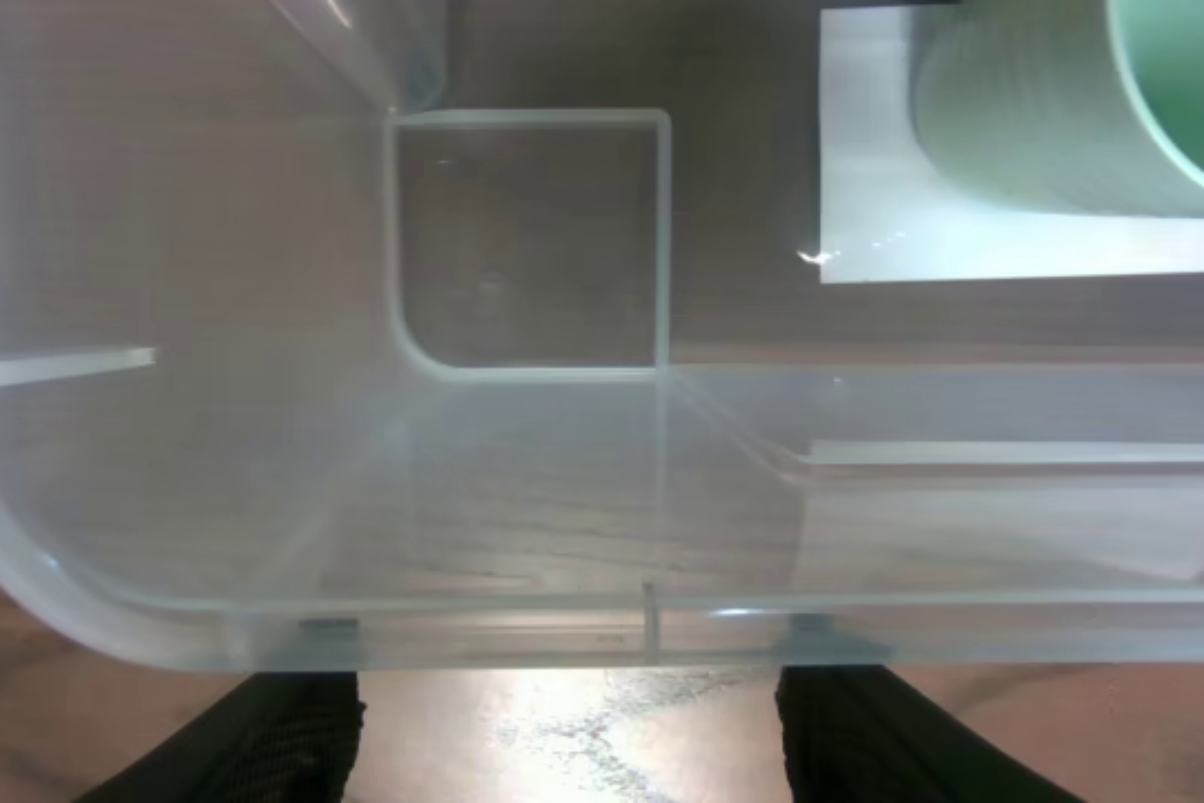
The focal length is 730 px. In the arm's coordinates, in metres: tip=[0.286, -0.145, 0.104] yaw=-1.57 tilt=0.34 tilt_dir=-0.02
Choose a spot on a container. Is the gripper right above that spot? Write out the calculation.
Container: pixel (411, 389)
Where the gripper would land: (546, 473)
Gap right in the image ~ -0.038 m
Gap up in the image ~ 0.024 m
Image right, in the arm's axes = (cos(yaw), sin(yaw)) = (cos(-1.57), sin(-1.57)) = (0.001, -1.000)
Image up, in the arm's axes = (-sin(yaw), cos(yaw)) = (1.000, 0.001)
Move = gap right * image right + gap up * image up = -0.038 * (0.001, -1.000) + 0.024 * (1.000, 0.001) = (0.024, 0.038) m
New position = tip + move = (0.286, -0.145) + (0.024, 0.038) = (0.310, -0.107) m
Length of the move = sqrt(0.024**2 + 0.038**2) = 0.045 m
Lined up (within 0.02 m)? 0.045 >= 0.02, so no
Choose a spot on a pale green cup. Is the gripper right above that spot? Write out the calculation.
Pale green cup: pixel (1091, 97)
Where the gripper would land: (546, 473)
Gap right in the image ~ 0.085 m
Gap up in the image ~ 0.080 m
Image right, in the arm's axes = (cos(yaw), sin(yaw)) = (cos(-1.57), sin(-1.57)) = (0.001, -1.000)
Image up, in the arm's axes = (-sin(yaw), cos(yaw)) = (1.000, 0.001)
Move = gap right * image right + gap up * image up = 0.085 * (0.001, -1.000) + 0.080 * (1.000, 0.001) = (0.080, -0.085) m
New position = tip + move = (0.286, -0.145) + (0.080, -0.085) = (0.366, -0.230) m
Length of the move = sqrt(0.080**2 + (-0.085)**2) = 0.117 m
Lined up (within 0.02 m)? 0.117 >= 0.02, so no
